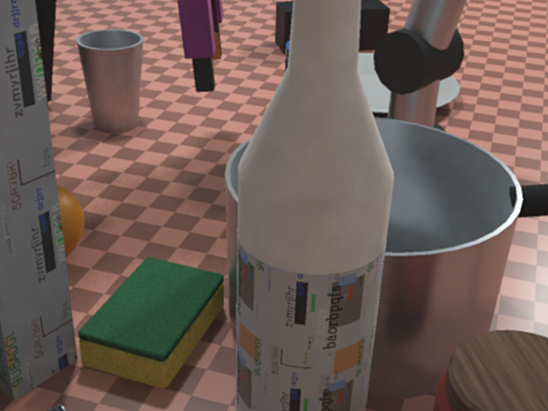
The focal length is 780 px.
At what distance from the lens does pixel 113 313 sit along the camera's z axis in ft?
1.740

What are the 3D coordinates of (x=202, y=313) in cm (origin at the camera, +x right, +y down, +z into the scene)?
(-5.0, 7.6, 54.7)

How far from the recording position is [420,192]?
0.631 meters

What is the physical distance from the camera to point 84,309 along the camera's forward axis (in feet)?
1.907

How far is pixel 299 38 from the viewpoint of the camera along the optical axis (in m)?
0.340

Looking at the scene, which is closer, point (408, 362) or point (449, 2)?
point (408, 362)

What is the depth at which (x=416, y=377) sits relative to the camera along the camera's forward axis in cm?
50.3

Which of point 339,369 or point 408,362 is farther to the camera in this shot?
point 408,362

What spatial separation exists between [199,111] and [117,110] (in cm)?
11.1

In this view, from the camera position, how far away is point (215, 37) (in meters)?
0.793

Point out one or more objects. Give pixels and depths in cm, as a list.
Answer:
- sponge [152,322]: 52.4 cm
- cup [112,77]: 81.1 cm

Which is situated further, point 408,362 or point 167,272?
point 167,272

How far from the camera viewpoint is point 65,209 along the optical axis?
60.9 centimetres

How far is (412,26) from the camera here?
72.7cm

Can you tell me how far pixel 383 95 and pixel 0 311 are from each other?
0.613 metres

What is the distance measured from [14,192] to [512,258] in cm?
41.4

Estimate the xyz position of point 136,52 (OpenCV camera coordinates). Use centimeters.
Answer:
(-14.3, -15.9, 81.2)

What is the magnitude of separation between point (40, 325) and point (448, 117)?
58.0 centimetres
